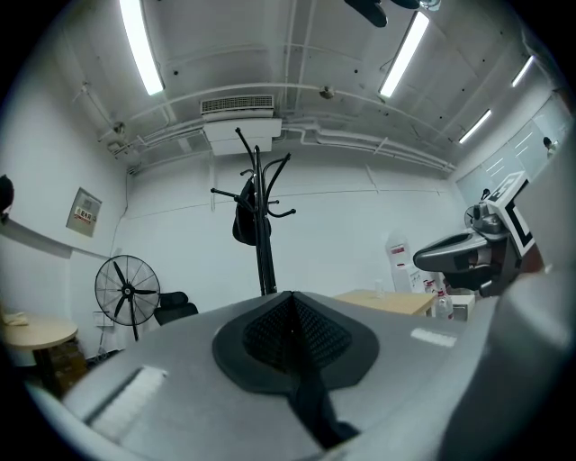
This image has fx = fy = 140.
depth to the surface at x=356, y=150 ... 2.3m
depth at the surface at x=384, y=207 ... 1.9m
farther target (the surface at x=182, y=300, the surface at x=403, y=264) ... The surface at x=403, y=264
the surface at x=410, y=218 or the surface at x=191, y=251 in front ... The surface at x=191, y=251
